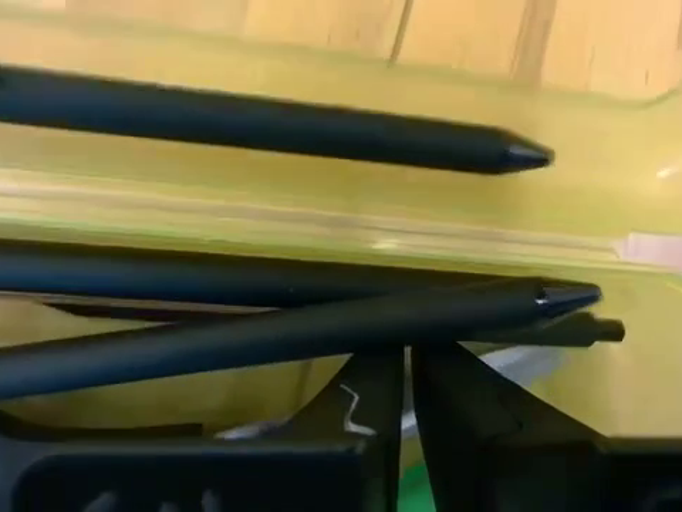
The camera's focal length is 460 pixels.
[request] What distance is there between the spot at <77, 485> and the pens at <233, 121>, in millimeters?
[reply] Going straight from the spot at <77, 485> to the pens at <233, 121> covers 74 millimetres.
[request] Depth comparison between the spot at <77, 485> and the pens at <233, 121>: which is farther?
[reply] Given the spot at <77, 485> and the pens at <233, 121>, the farther one from the lens is the pens at <233, 121>.
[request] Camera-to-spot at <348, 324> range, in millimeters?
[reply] The camera is separated from the spot at <348, 324> by 92 millimetres.
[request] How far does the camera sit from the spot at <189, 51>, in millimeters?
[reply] From the lens, the spot at <189, 51> is about 132 millimetres away.
